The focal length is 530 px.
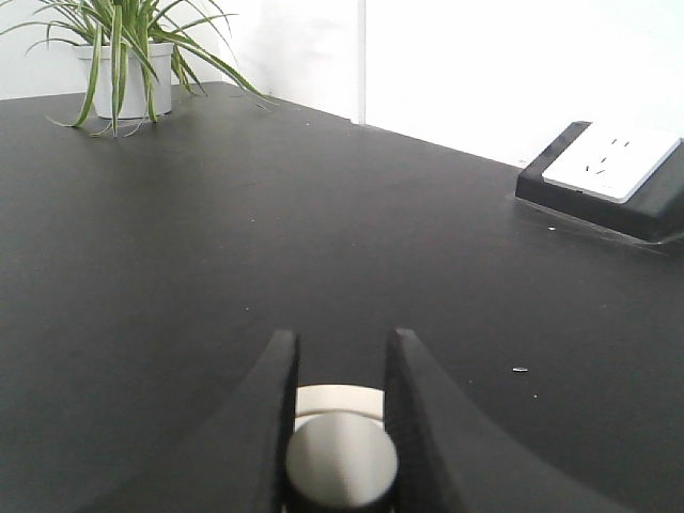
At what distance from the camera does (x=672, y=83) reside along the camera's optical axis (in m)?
0.47

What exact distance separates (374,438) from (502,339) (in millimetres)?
237

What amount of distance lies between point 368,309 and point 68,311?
0.20 metres

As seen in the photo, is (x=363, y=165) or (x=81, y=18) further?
(x=81, y=18)

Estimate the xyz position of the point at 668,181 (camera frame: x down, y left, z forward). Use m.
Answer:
(-0.048, -0.271, 0.439)

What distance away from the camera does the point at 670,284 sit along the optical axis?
0.36m

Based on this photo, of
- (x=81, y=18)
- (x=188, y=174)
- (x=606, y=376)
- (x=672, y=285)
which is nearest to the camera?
(x=606, y=376)

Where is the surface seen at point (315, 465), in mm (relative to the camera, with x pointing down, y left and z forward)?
(38, 4, 88)

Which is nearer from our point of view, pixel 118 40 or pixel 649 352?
pixel 649 352

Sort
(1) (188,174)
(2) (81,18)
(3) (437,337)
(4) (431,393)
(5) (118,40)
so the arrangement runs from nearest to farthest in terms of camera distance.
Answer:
(4) (431,393) < (3) (437,337) < (1) (188,174) < (5) (118,40) < (2) (81,18)

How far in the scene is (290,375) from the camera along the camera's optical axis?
0.10 metres

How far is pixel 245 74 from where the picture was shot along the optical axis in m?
1.33

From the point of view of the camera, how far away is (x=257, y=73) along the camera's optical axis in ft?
4.16

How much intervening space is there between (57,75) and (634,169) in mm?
1277

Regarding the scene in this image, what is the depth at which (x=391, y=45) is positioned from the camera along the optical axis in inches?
31.80

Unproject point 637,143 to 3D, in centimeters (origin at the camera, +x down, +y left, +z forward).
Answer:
(-8.6, -26.6, 47.5)

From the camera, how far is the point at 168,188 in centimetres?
59.8

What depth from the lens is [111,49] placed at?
85.0 centimetres

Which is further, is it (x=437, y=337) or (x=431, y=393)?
(x=437, y=337)

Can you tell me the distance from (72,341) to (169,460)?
0.29 meters

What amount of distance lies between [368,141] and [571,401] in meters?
0.58

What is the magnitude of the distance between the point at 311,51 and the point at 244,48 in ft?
1.15

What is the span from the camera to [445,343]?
30.8cm
